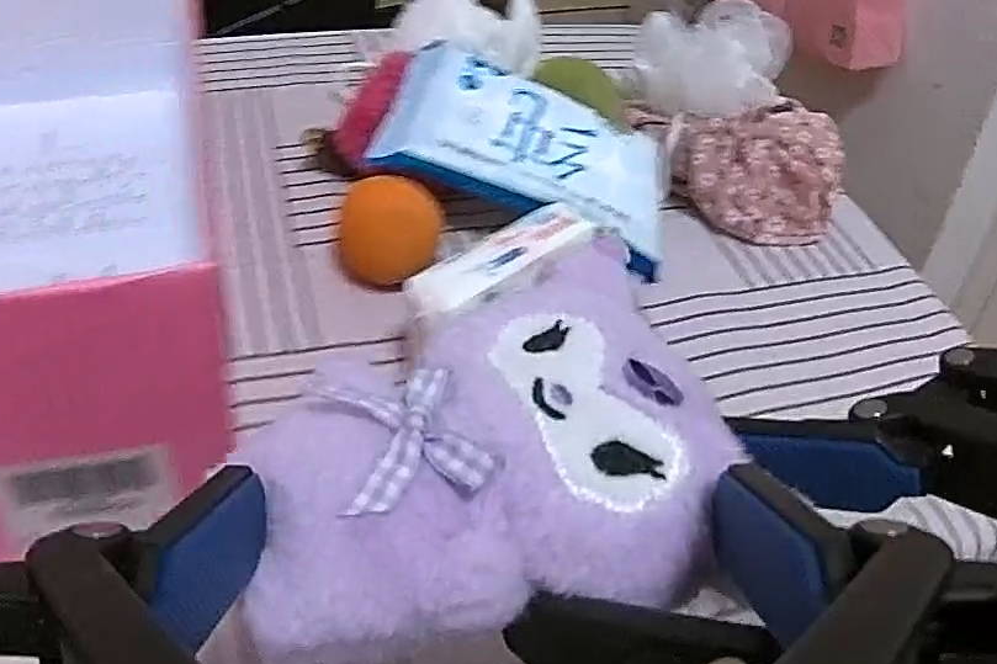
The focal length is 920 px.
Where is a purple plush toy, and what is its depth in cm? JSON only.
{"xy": [512, 482], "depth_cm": 15.2}
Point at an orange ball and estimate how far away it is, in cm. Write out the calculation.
Pixel: (391, 232)
Endpoints: (382, 285), (396, 177)
Span in the image = √((396 - 382)² + (285 - 177)²) = 109 px
Real span ≈ 4.2 cm
Distance from the camera = focal length · real span / span in the image = 920 · 4.2 / 109 = 35.4 cm
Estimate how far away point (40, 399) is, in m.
0.191
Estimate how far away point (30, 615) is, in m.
0.083
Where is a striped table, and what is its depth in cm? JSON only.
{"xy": [783, 309], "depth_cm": 37.1}
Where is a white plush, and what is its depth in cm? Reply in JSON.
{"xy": [475, 14], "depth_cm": 42.0}
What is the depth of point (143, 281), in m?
0.181
